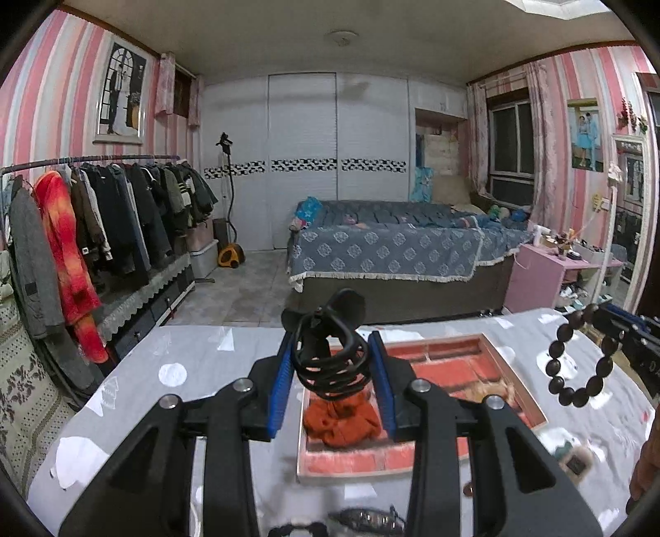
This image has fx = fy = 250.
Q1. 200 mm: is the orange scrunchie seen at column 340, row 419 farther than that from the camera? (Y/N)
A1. Y

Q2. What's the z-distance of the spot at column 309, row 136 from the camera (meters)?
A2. I'd say 3.015 m.

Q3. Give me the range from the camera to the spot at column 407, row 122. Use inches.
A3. Looks like 117.0 in.

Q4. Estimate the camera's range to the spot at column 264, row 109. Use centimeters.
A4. Maybe 281.4 cm.

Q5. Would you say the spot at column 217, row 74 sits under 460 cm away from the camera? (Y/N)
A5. Y

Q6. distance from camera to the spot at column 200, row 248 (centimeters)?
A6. Its depth is about 255.9 cm.

